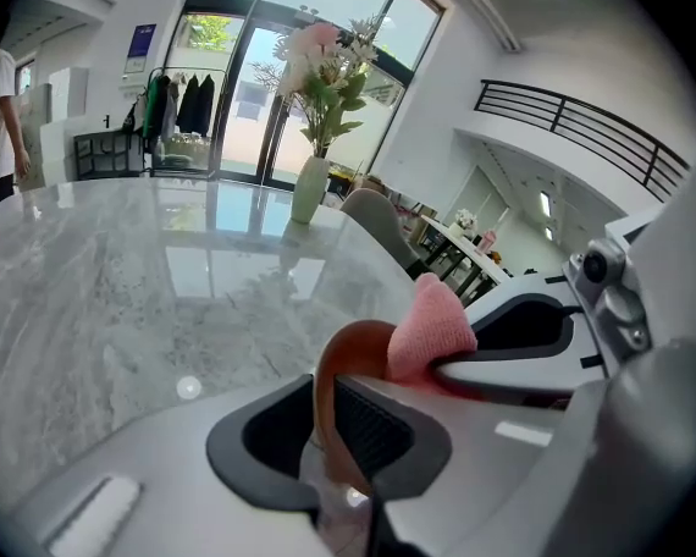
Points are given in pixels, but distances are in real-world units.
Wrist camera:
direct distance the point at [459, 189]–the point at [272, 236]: 16.8 feet
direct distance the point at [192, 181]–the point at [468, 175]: 18.3 feet
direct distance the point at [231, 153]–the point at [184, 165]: 2.7 feet
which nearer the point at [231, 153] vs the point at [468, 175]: the point at [231, 153]
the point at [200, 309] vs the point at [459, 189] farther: the point at [459, 189]
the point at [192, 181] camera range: 6.7 feet
